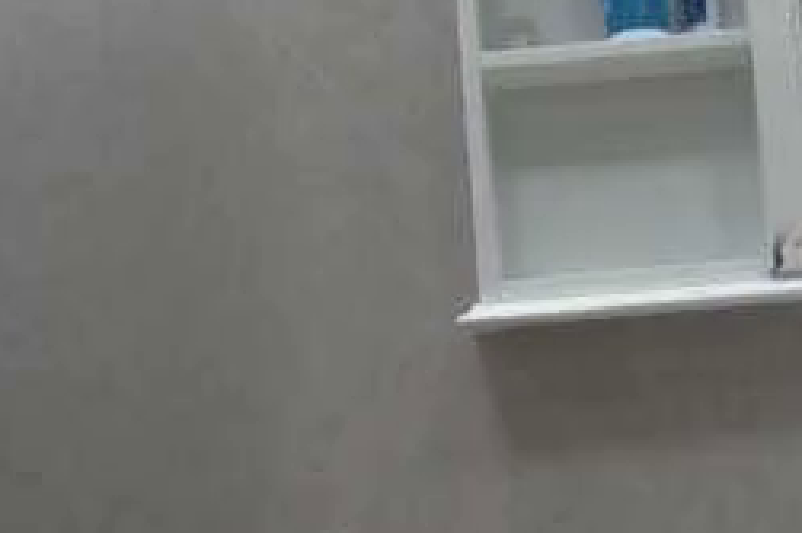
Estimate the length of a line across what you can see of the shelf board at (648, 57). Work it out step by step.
Physical size: about 25.5 cm
Edges: (483, 71), (747, 49)
Size in pixels = sqrt((747 - 483)^2 + (71 - 49)^2) = 265 px
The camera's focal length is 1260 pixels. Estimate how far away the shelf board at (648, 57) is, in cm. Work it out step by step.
Distance from the camera = focal length * physical size / size in pixels = 1260 * 25.5 / 265 = 121.2 cm
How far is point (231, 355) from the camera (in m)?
1.300
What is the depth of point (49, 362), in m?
1.314
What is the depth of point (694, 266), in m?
1.175
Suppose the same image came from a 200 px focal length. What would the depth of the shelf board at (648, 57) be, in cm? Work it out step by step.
Distance from the camera = focal length * physical size / size in pixels = 200 * 25.5 / 265 = 19.2 cm
